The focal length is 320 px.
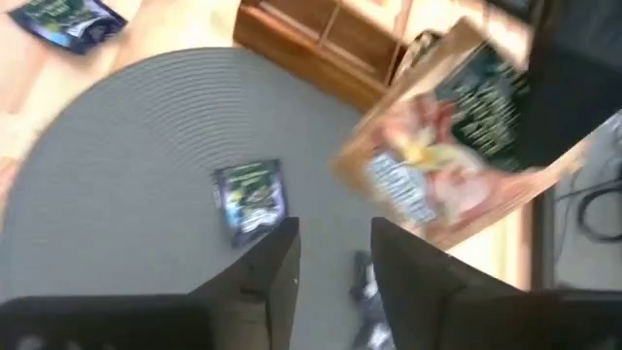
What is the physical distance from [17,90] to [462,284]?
1.136 feet

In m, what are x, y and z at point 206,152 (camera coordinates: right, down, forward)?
(-0.096, -0.023, 0.296)

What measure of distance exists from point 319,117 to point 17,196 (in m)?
0.271

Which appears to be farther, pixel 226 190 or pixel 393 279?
pixel 226 190

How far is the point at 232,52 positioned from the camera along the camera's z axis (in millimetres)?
325

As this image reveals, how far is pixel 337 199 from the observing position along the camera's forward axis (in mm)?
332

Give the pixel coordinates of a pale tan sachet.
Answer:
(448, 146)

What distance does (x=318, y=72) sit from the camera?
0.328m

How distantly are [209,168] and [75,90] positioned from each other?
0.131m

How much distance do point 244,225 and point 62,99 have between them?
0.189m

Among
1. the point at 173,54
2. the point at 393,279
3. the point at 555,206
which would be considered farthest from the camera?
the point at 555,206

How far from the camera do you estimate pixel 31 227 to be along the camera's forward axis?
241 millimetres

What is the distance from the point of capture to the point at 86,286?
0.804 feet

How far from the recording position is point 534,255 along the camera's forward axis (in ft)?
1.338

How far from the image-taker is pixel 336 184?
33.6 cm

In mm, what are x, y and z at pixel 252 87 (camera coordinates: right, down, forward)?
(-58, -93, 325)

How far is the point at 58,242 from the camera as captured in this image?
245 millimetres

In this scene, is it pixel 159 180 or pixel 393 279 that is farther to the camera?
pixel 159 180
